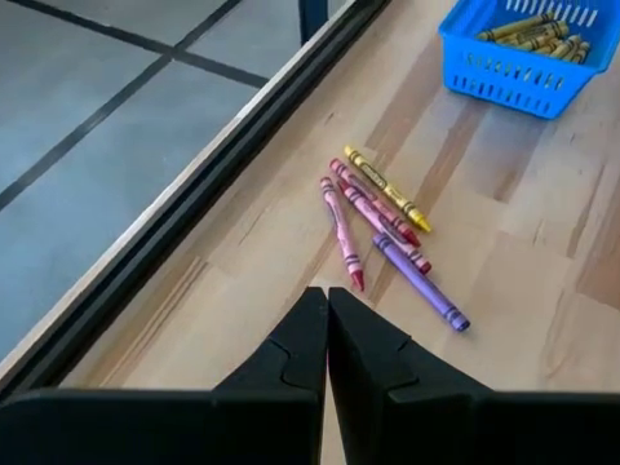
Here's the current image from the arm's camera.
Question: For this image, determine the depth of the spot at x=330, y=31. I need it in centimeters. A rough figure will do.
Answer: 39

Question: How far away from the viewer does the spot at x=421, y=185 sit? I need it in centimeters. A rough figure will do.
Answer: 31

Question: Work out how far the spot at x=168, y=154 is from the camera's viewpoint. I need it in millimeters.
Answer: 1575

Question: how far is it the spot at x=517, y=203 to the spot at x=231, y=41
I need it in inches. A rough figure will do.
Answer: 77

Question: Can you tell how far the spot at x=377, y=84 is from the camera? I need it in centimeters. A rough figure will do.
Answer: 37

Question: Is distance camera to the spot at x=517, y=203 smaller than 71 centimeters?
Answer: Yep

